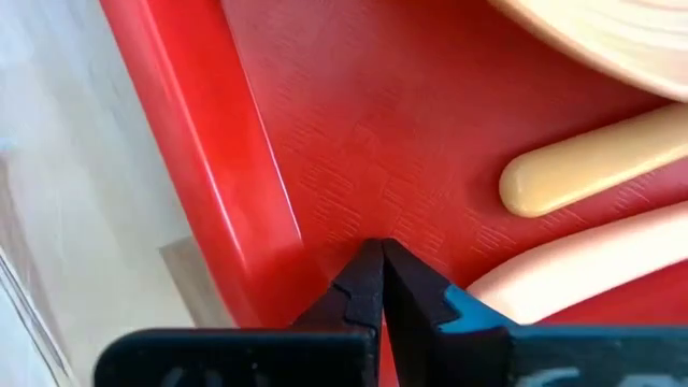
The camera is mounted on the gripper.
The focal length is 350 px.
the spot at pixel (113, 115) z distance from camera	0.095m
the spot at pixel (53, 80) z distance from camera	0.093m
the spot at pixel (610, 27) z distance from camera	0.089m
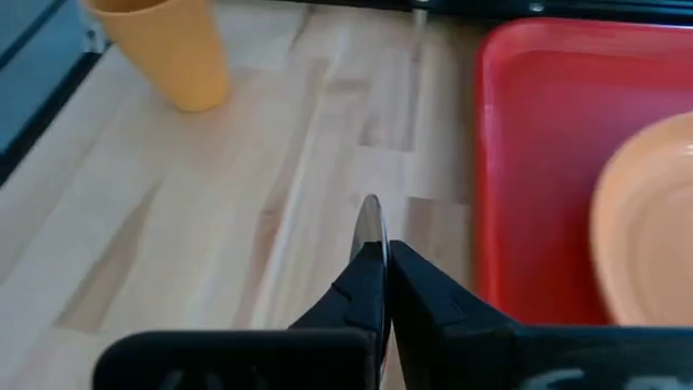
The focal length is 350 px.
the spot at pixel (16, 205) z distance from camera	0.268m
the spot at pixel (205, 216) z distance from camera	0.259m
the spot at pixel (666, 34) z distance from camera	0.305m
